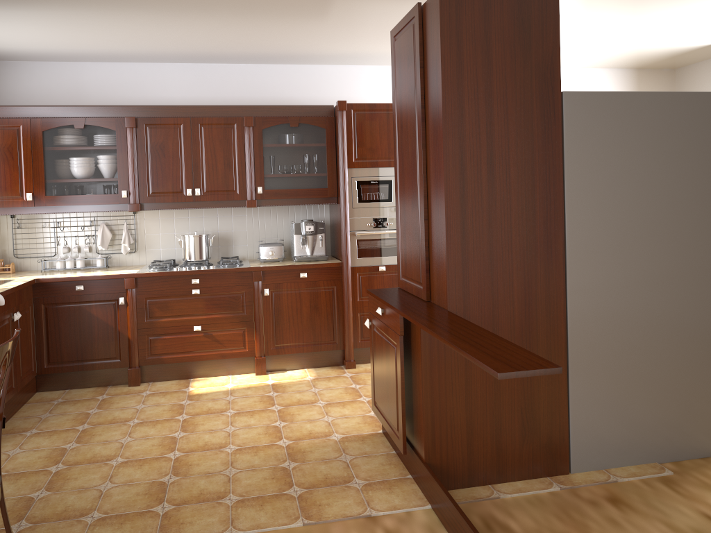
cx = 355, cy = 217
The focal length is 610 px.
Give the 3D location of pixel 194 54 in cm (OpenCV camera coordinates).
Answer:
(-124, -125, 473)

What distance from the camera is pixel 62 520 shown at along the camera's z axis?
8.35 ft

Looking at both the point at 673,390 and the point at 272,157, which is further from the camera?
the point at 272,157

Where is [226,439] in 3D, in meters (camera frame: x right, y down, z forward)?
(-0.71, 1.22, 3.36)

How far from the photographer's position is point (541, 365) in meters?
1.78

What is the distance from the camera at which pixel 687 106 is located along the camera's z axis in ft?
9.49

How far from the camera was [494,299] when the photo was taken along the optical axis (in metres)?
2.72

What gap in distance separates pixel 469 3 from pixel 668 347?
1.85m

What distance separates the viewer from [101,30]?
13.1 ft

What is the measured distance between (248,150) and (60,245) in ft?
5.57

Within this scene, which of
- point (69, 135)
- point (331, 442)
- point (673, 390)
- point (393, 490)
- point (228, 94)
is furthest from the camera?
point (228, 94)

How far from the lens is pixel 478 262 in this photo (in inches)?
106

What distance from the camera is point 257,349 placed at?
15.1 ft

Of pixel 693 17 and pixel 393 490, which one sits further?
pixel 693 17

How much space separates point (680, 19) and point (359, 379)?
131 inches

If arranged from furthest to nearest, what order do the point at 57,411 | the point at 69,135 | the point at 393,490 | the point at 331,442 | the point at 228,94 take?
the point at 228,94, the point at 69,135, the point at 57,411, the point at 331,442, the point at 393,490

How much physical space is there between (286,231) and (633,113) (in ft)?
10.1

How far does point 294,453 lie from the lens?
3.15 meters

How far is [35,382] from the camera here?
4297 mm

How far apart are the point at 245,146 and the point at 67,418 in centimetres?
219

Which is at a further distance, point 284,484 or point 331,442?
point 331,442

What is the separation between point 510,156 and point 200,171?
2.64 m

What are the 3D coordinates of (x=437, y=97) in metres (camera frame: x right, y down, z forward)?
(0.36, -0.53, 2.70)
